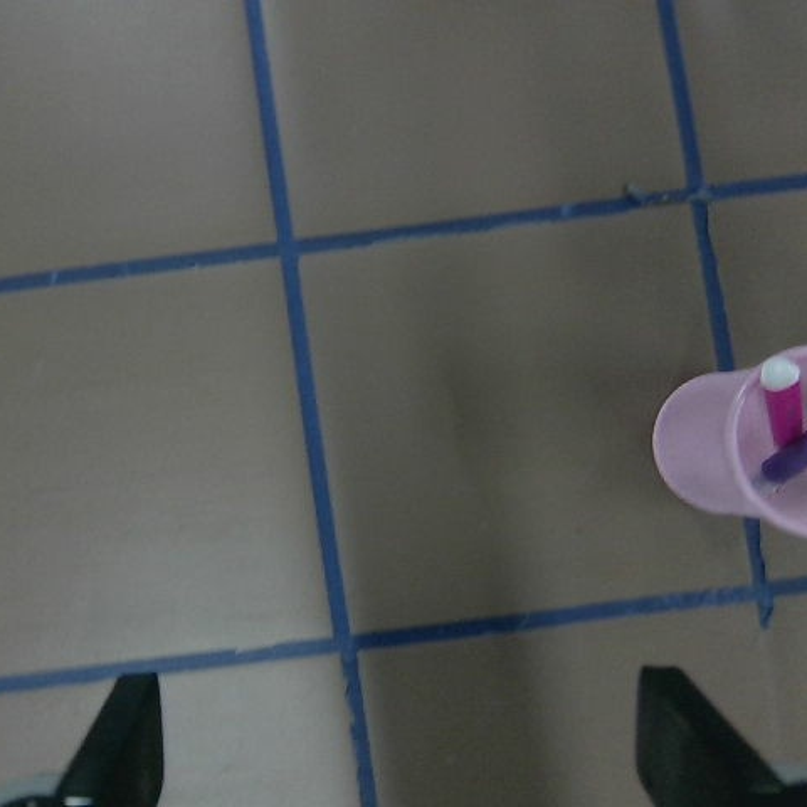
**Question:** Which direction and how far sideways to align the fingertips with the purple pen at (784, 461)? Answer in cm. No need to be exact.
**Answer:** It's 22 cm right.

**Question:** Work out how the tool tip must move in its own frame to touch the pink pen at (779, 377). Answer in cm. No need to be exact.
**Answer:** Go 20 cm right, 5 cm up and 21 cm forward.

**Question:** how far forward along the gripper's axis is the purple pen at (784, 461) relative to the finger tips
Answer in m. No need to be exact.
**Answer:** Approx. 0.24 m.

